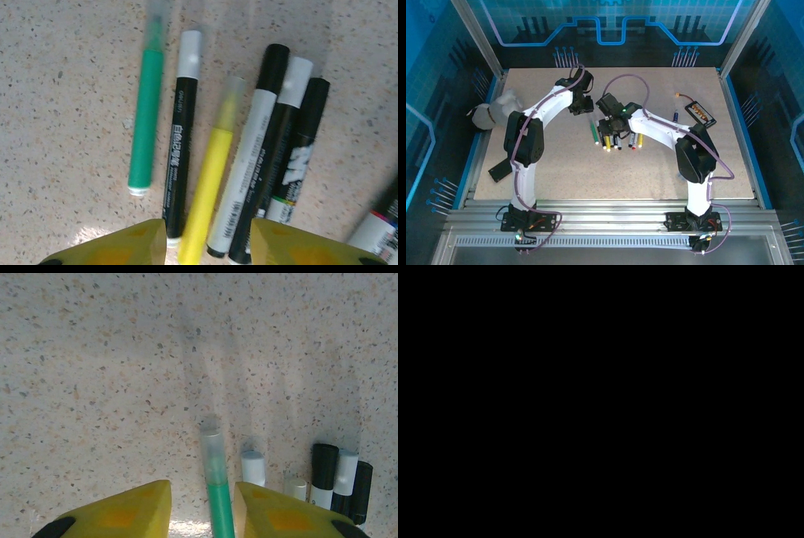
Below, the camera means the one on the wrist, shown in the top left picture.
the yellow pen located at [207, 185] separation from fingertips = 79 millimeters.
